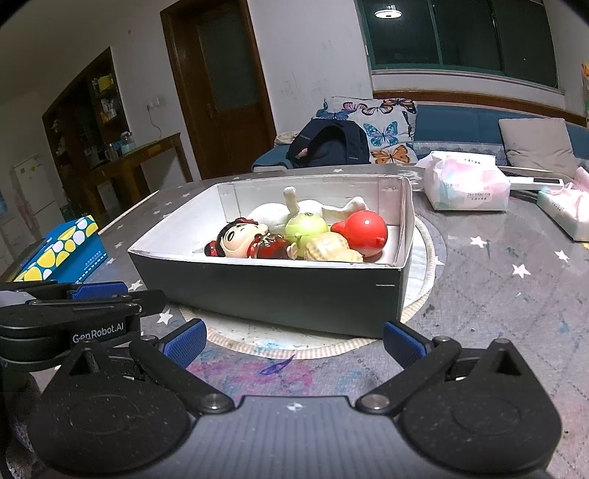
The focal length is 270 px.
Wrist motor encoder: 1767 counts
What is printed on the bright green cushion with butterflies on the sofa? The butterfly cushion is white, not bright green.
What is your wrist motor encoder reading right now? 1767 counts.
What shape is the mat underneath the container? Round.
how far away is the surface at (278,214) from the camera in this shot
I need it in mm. roughly 327 mm
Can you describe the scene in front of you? An open container holding several colourful toys sits on a pale mat, on a grey table covered with white stars. My black gripper with blue pads is in the foreground. Behind the table are a blue sofa with cushions, a dark window and a brown door.
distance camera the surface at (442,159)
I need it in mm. roughly 321 mm
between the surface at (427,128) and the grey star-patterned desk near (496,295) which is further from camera the surface at (427,128)
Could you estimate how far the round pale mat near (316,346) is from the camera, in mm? roughly 215 mm
